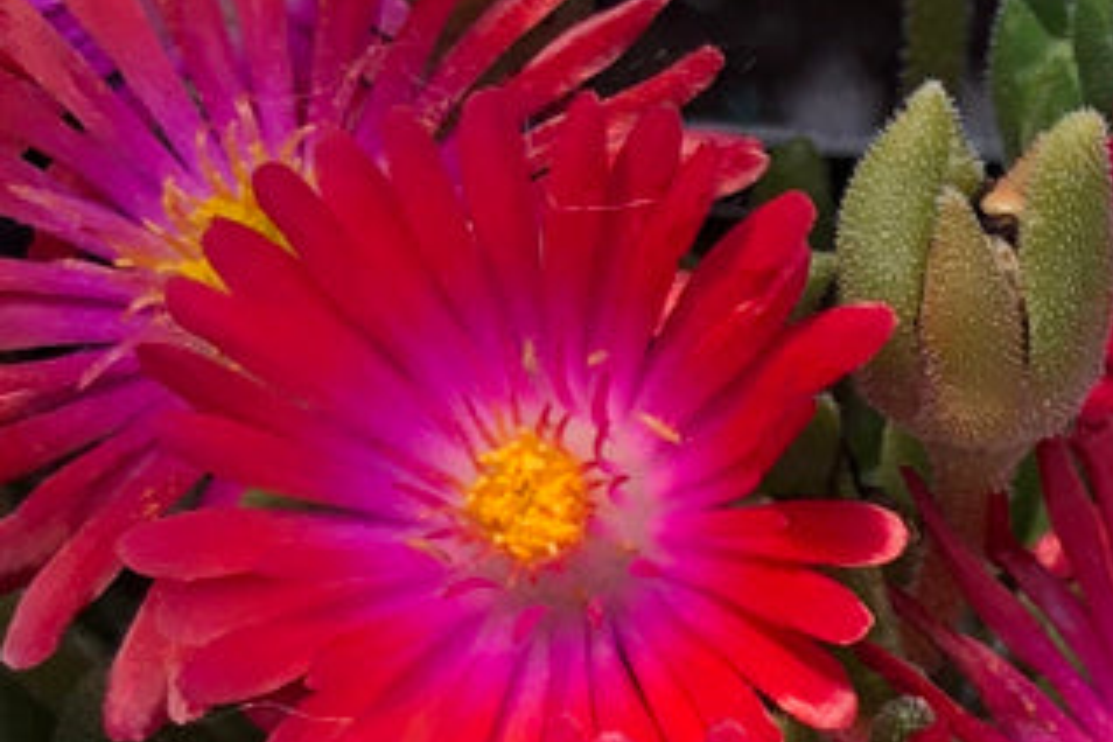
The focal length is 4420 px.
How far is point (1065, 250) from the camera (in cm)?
17.5
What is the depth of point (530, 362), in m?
0.180
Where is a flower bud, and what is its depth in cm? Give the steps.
Pixel: (981, 281)
Endpoints: (939, 89), (995, 484)
Size in the image = sqrt((995 - 939)^2 + (484 - 89)^2) = 399 px
True size ≈ 1.6 cm
Depth = focal length * true size / size in the image = 4420 * 1.6 / 399 = 17.7 cm
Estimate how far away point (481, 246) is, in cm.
17.4
